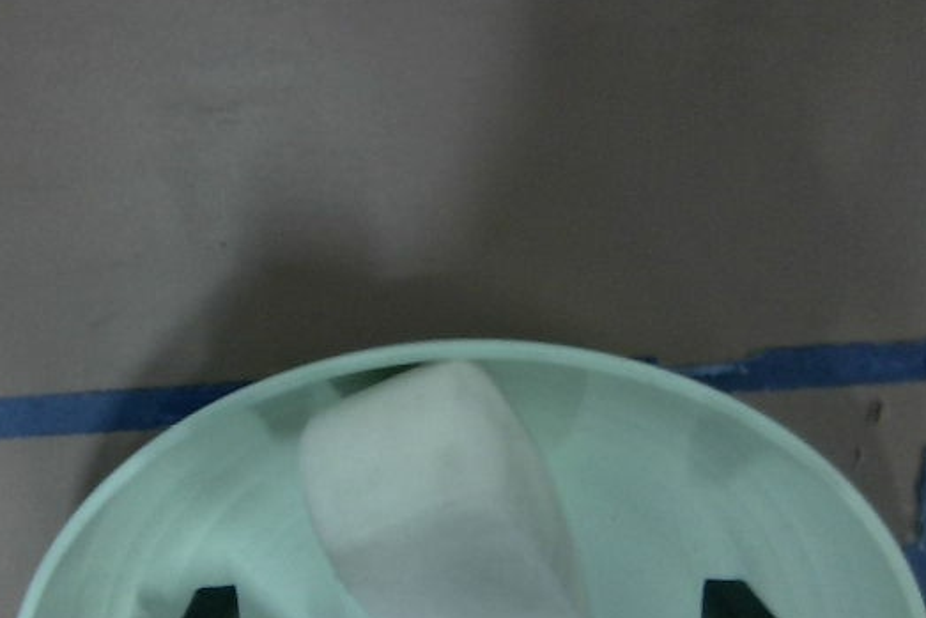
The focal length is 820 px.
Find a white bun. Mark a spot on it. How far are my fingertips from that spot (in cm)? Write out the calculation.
Where the fingertips would meet: pixel (464, 612), depth ≈ 16.0 cm
White bun: pixel (443, 535), depth ≈ 15.0 cm
Forward = object depth - fingertip depth = 15.0 - 16.0 = -1.0 cm
Right of the fingertips ≈ -0.5 cm
Down from the fingertips ≈ -1.8 cm
Total distance = √(forward² + right² + down²) = √((-1.0)² + (-0.5)² + (-1.8)²) = 2.1 cm
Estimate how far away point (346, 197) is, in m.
0.160
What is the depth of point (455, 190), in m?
0.159
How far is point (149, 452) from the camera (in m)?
0.168
